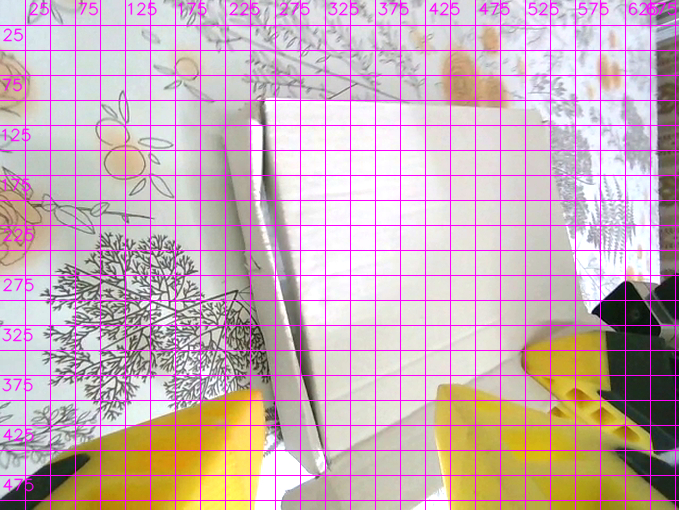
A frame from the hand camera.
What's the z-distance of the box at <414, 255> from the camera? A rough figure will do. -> Roughly 17 centimetres
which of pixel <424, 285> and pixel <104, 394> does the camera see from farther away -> Pixel <424, 285>
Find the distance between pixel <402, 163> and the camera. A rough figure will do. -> Roughly 17 centimetres
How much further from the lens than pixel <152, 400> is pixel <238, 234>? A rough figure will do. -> Roughly 2 centimetres
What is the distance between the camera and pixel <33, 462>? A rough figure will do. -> Roughly 12 centimetres
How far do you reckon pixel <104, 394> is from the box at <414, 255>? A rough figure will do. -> Roughly 12 centimetres
